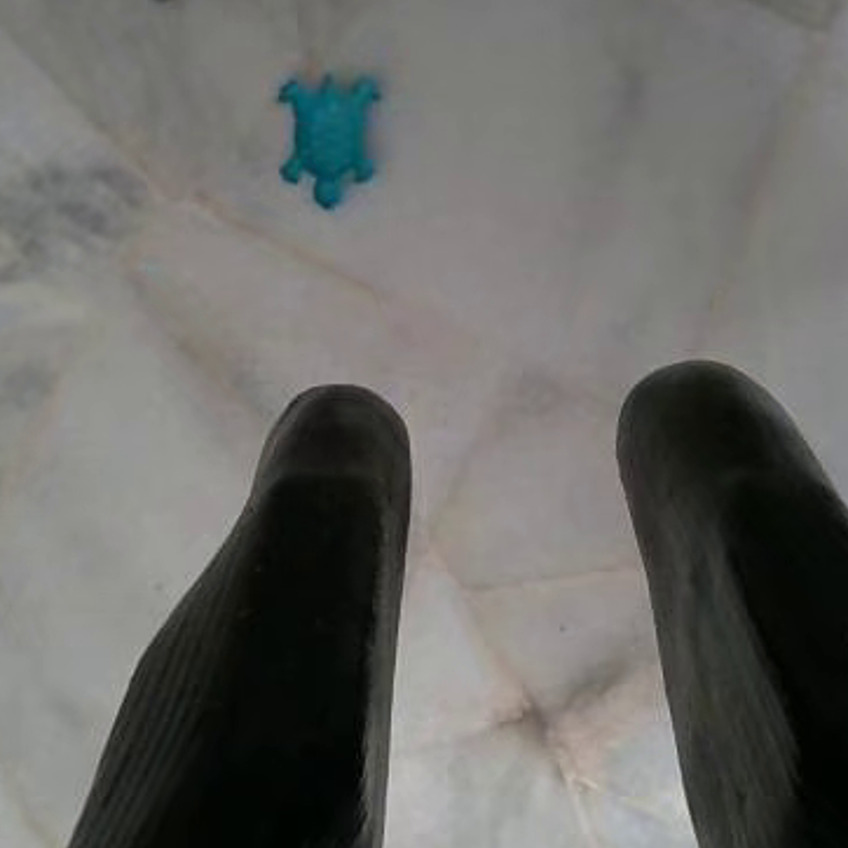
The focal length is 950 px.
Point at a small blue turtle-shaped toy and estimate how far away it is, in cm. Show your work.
Pixel: (331, 151)
Opposite edges: (323, 206), (331, 76)
Span in pixels = √((331 − 323)² + (206 − 76)²) = 130 px
Physical span ≈ 9.3 cm
Depth = focal length × physical span / span in pixels = 950 × 9.3 / 130 = 68.0 cm
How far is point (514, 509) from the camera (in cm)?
66.5
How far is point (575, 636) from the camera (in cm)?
66.0
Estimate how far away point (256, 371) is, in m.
0.688
